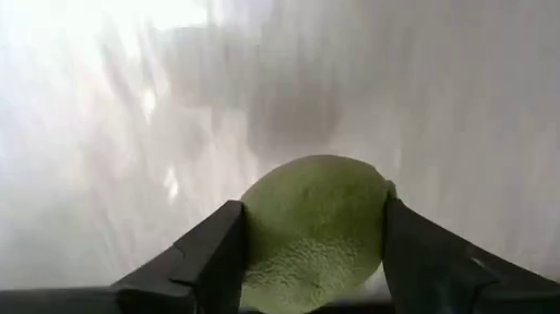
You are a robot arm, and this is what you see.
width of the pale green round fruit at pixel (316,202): 4cm
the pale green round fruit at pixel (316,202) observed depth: 9cm
